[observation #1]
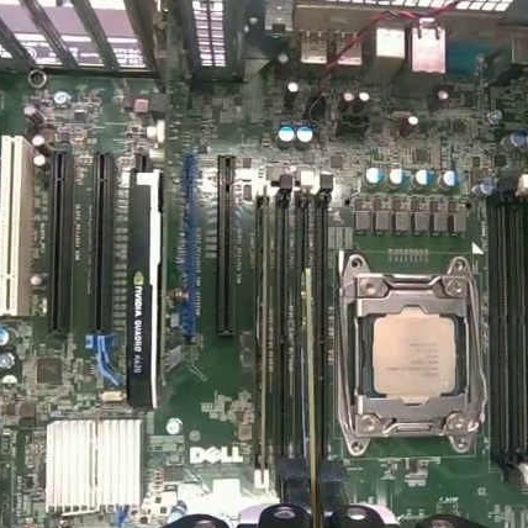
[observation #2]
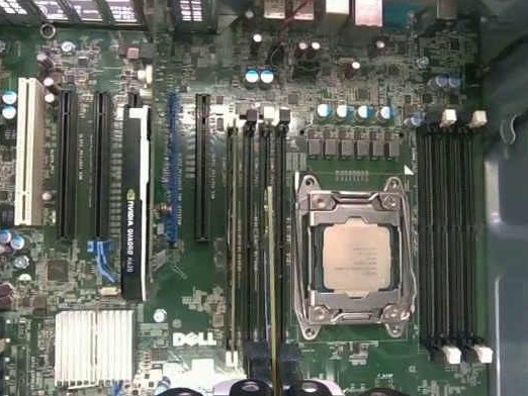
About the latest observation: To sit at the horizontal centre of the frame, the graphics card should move right.
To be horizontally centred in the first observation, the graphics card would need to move right.
